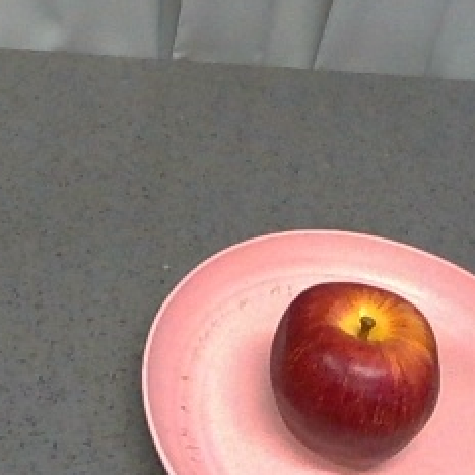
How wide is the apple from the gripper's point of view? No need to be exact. About 75 millimeters
